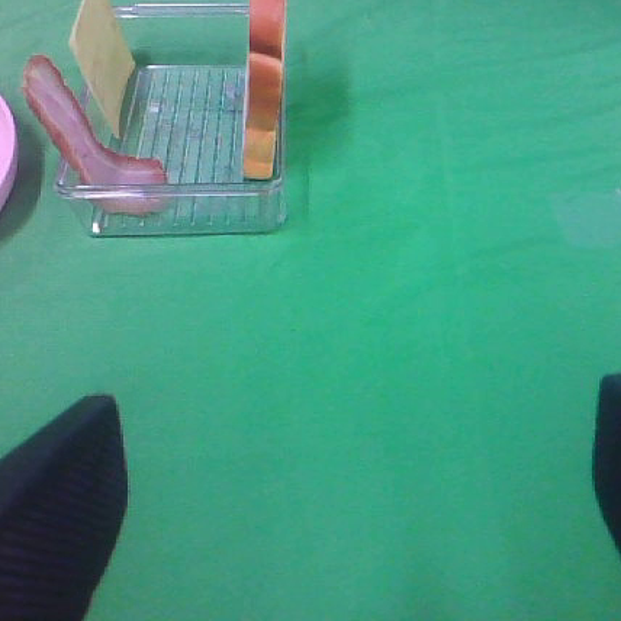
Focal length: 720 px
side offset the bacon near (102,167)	left by 14.6 centimeters
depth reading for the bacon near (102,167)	45.1 centimeters
